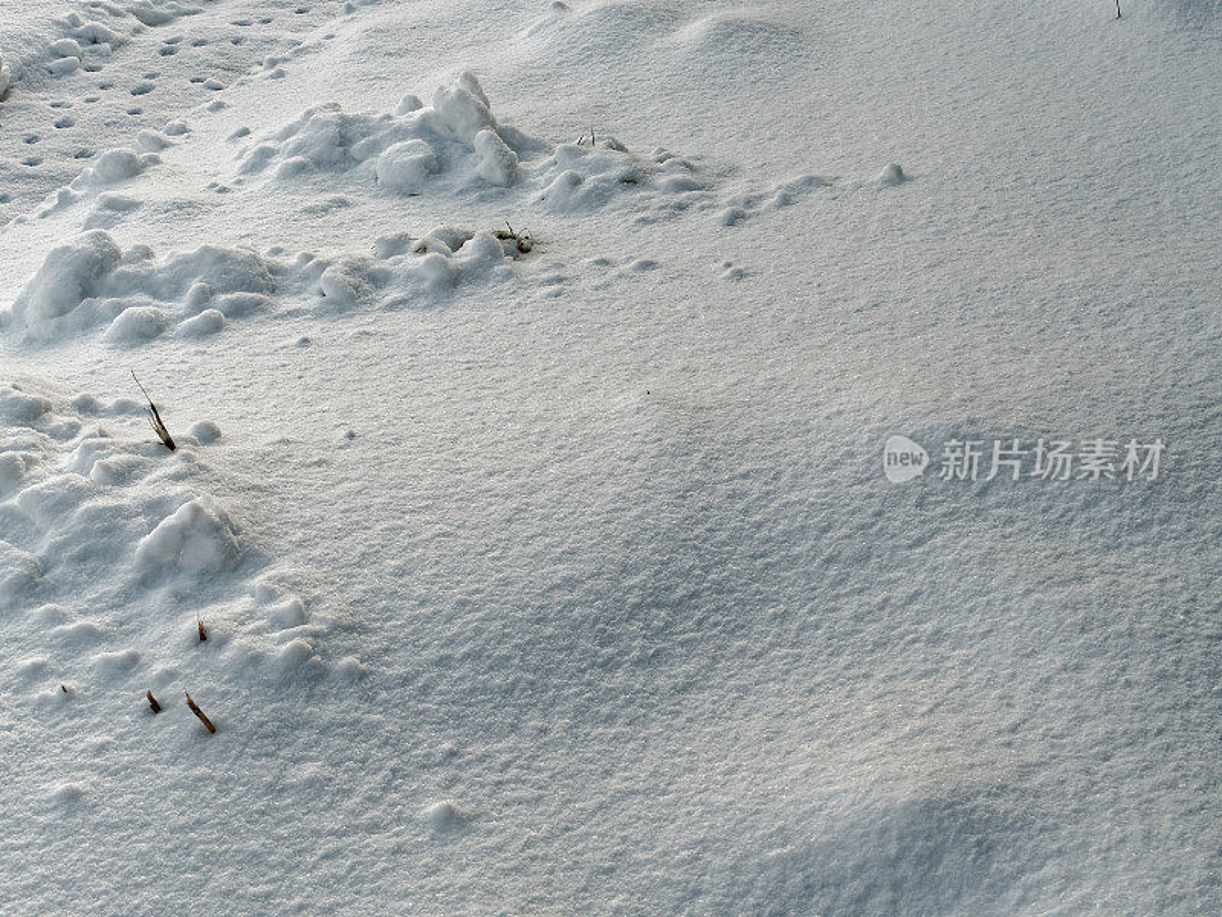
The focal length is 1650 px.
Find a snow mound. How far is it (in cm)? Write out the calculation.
Position in the image: (462, 156)
Endpoints: (246, 147), (704, 179)
Size in the image = √((704 - 246)² + (179 - 147)²) = 459 px
Physical size ≈ 116.6 cm
Depth = focal length · physical size / size in the image = 1650 · 116.6 / 459 = 419.2 cm
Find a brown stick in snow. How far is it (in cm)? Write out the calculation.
Position in the image: (156, 419)
Endpoints: (132, 370), (171, 451)
Size in the image = √((171 - 132)² + (451 - 370)²) = 90 px
Physical size ≈ 17.5 cm
Depth = focal length · physical size / size in the image = 1650 · 17.5 / 90 = 320.8 cm
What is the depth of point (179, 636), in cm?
282.7
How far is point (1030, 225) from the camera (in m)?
3.64
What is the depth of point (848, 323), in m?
3.37
